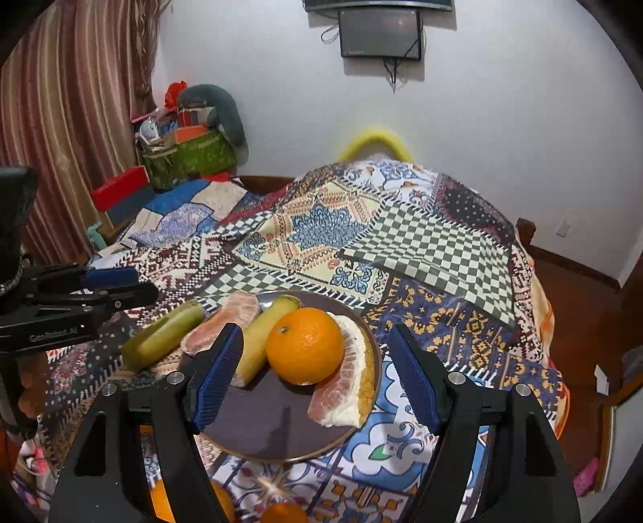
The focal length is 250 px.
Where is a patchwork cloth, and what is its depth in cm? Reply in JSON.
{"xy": [409, 242], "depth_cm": 38.7}
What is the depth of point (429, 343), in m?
0.232
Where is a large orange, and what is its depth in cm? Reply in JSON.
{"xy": [304, 345], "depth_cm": 18.1}
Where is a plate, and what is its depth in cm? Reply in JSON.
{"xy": [262, 422], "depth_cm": 17.7}
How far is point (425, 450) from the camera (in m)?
0.145
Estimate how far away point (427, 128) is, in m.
1.023
